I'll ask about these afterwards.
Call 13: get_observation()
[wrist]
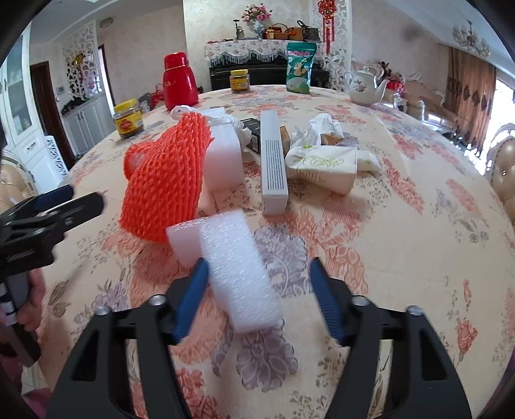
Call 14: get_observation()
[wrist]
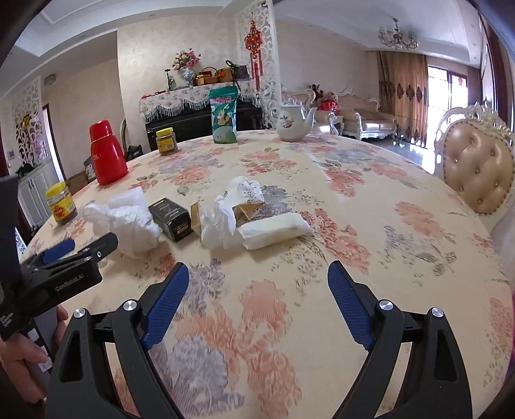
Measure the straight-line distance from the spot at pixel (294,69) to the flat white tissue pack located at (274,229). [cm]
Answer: Roughly 385.6 cm in a straight line.
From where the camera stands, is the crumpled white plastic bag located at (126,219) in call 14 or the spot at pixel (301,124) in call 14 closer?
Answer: That's the crumpled white plastic bag located at (126,219) in call 14.
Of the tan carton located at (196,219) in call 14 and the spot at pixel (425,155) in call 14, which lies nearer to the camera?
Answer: Going with the tan carton located at (196,219) in call 14.
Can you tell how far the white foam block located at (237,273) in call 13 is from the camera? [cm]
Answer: Approximately 11.3 cm.
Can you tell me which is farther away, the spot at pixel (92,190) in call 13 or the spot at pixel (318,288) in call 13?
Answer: the spot at pixel (92,190) in call 13
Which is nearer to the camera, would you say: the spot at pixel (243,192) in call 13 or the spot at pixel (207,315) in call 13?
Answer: The closer one is the spot at pixel (207,315) in call 13.
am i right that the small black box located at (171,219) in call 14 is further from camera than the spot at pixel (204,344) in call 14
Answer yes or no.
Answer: yes
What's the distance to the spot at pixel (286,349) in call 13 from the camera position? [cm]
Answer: Estimated at 11.8 cm.
